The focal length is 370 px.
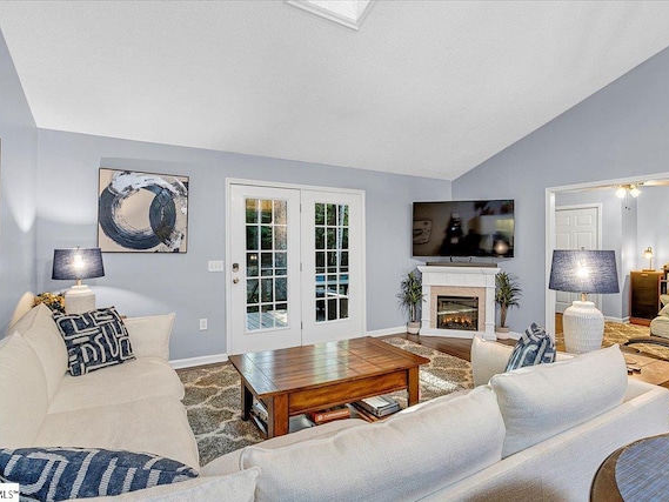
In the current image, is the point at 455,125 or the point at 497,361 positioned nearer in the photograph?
the point at 497,361

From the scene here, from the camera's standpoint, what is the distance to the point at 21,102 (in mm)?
2763

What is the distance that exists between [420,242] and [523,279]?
141cm

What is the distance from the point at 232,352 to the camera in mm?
4072

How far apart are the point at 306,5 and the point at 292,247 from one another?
2.55m

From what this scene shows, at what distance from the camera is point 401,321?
17.1 ft

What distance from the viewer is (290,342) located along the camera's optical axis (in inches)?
175

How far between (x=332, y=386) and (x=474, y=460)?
131cm

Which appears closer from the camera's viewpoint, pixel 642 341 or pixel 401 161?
pixel 642 341

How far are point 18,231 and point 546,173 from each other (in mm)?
5306

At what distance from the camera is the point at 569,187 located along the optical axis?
4.29 meters

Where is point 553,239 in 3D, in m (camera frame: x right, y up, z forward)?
(2.70, 0.14, 4.49)

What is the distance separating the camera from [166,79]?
2.90m

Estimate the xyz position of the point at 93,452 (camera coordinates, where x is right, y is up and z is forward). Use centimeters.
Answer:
(-52, -43, 79)

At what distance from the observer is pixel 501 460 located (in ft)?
3.39

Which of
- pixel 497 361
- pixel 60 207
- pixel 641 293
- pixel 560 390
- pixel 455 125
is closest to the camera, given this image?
pixel 560 390

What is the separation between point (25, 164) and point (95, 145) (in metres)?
0.67

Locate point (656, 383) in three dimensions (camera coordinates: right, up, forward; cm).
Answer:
(157, -65, 177)

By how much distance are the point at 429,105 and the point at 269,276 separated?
101 inches

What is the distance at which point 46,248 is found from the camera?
3251 millimetres

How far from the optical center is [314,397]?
2126 mm

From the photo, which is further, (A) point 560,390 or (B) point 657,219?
(B) point 657,219

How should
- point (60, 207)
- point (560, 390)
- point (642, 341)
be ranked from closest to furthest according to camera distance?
1. point (560, 390)
2. point (642, 341)
3. point (60, 207)
